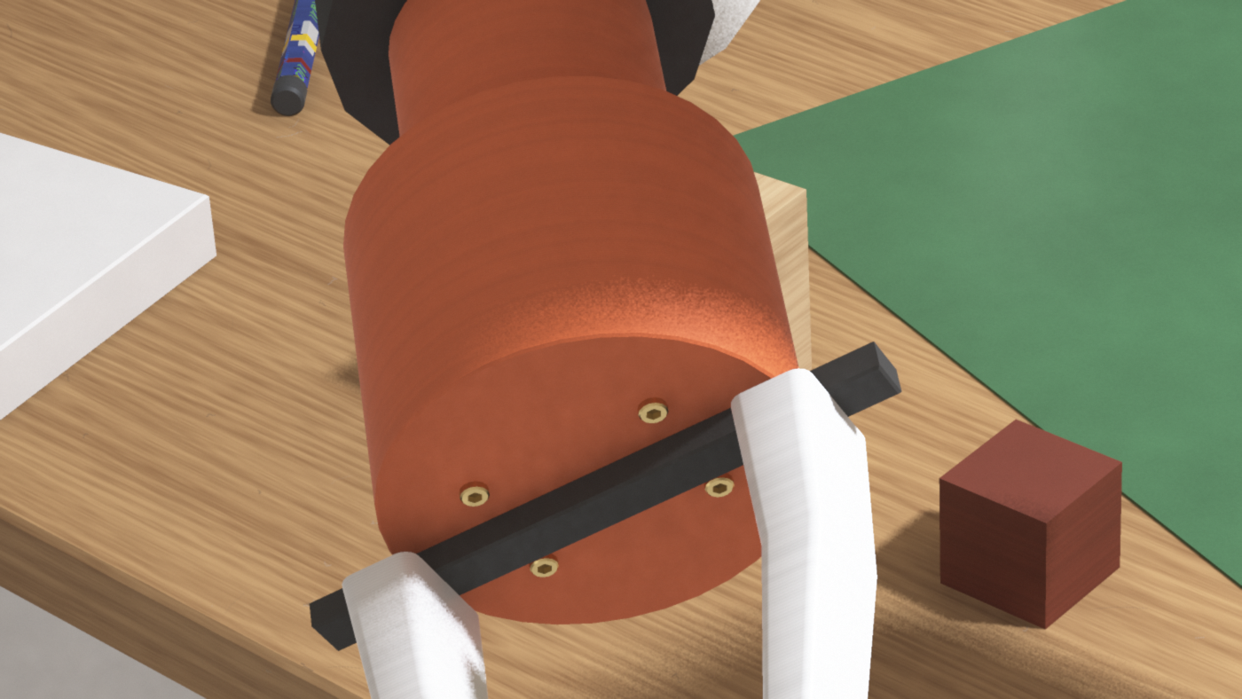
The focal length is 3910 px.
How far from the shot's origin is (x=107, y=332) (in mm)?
1121

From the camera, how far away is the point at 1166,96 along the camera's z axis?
3.959 ft

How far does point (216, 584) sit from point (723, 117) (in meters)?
0.271

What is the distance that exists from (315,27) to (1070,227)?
266 millimetres

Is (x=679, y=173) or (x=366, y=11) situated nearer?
(x=679, y=173)

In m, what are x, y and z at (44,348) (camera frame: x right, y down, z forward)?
(-0.162, 0.000, 1.098)

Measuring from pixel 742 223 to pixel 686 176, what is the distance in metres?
0.013

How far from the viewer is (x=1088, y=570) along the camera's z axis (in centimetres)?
99.3

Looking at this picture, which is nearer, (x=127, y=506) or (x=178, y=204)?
(x=127, y=506)

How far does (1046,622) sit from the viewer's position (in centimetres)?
98.4

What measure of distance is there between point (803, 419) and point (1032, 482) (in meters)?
0.369

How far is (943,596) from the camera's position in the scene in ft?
3.277

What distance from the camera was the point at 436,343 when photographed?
637 millimetres

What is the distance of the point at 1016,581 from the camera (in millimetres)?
984

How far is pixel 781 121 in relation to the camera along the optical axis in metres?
1.206

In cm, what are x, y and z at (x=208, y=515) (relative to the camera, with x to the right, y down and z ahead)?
(-11.0, 4.4, 104.6)

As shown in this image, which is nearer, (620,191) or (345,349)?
(620,191)
